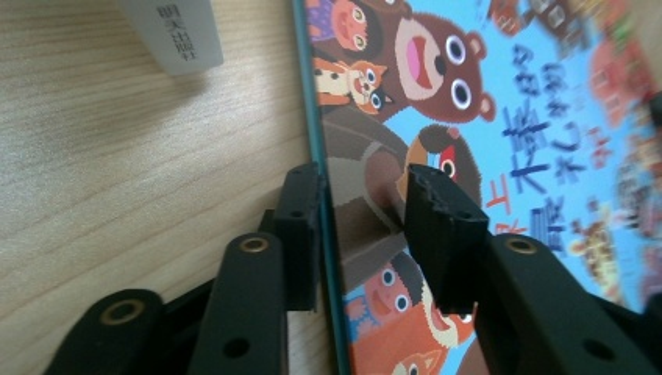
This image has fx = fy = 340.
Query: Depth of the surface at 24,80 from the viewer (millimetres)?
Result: 80 mm.
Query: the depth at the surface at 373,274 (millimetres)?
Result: 100 mm.
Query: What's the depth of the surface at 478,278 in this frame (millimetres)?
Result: 75 mm.
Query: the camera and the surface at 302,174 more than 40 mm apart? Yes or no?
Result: Yes.
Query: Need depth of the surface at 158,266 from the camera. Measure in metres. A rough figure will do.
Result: 0.09 m.
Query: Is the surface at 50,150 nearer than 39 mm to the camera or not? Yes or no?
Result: No.
